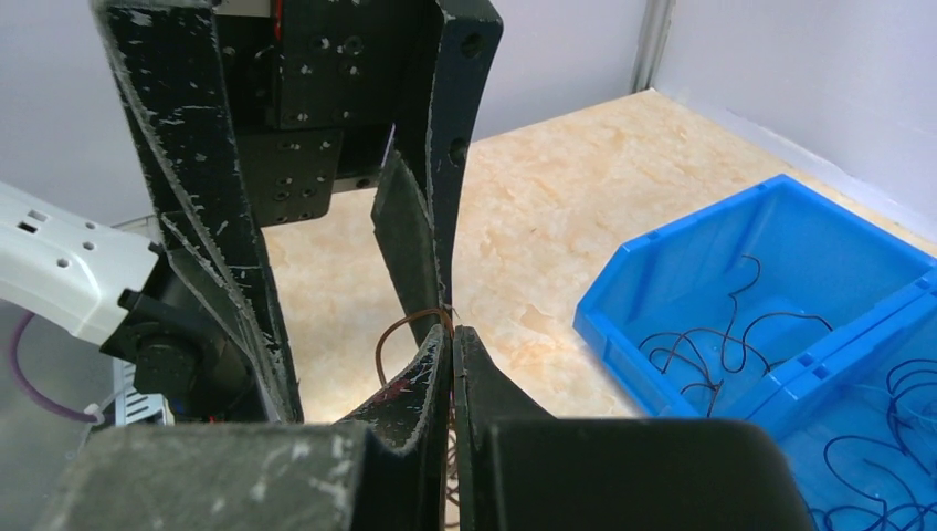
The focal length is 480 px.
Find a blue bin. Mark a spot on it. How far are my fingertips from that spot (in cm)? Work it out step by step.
Where the fingertips would meet: pixel (456, 335), depth ≈ 14.9 cm
Blue bin: pixel (838, 271), depth ≈ 42.9 cm
Forward = object depth - fingertip depth = 42.9 - 14.9 = 28.0 cm
Right of the fingertips ≈ 33.9 cm
Down from the fingertips ≈ -1.8 cm
Distance = √(forward² + right² + down²) = √(28.0² + 33.9² + (-1.8)²) = 44.0 cm
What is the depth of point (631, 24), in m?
0.784
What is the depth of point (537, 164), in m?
0.672
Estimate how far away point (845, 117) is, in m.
0.612
